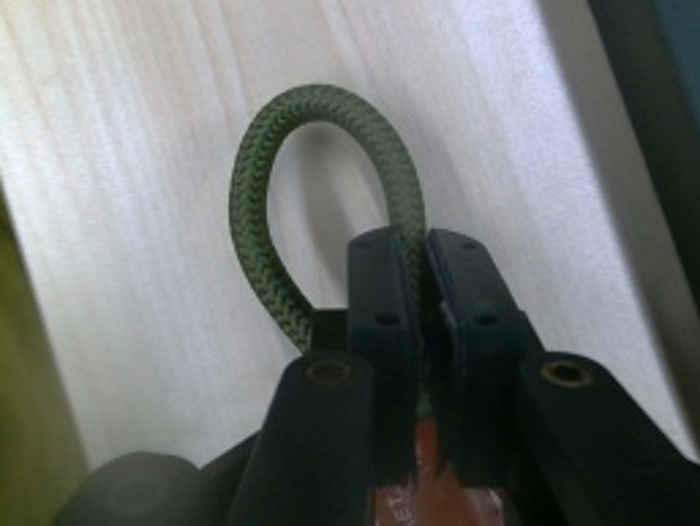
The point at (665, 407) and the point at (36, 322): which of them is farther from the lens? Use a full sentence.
Of the point at (665, 407) and the point at (36, 322), the camera is farther from the point at (36, 322).
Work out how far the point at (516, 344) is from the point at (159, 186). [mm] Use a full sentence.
Measured point to point, the point at (516, 344) and the point at (159, 186) are 87 millimeters apart.
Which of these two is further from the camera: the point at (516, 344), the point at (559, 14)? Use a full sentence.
Between the point at (516, 344) and the point at (559, 14), the object deeper in the scene is the point at (559, 14).
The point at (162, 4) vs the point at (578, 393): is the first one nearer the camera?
no
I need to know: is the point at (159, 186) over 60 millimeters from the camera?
yes
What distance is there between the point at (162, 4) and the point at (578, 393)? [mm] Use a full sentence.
As the crow flies, the point at (162, 4) to the point at (578, 393) is 115 millimeters.
